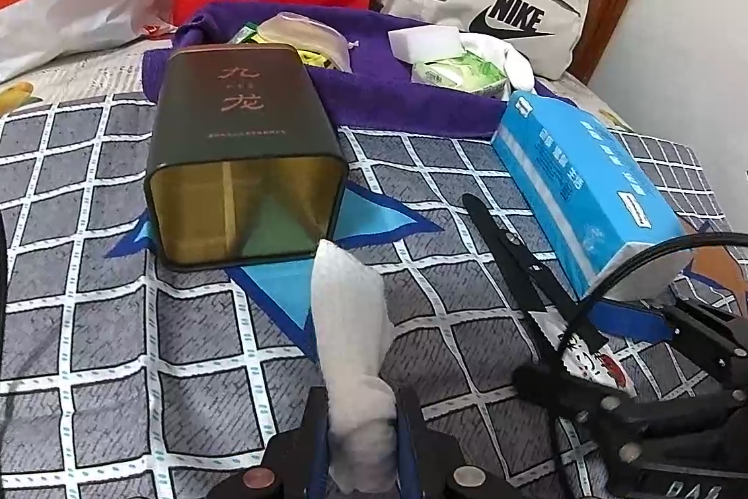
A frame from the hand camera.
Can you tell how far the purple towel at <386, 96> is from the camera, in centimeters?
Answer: Somewhere near 25.2 centimeters.
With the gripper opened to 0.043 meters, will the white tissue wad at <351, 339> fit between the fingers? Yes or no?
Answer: Yes
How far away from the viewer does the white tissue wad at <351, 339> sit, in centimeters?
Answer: That's 12.7 centimeters.
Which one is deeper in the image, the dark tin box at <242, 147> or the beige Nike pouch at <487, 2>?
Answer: The beige Nike pouch is further.
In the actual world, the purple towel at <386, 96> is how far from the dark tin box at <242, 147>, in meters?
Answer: My estimate is 0.152 meters.
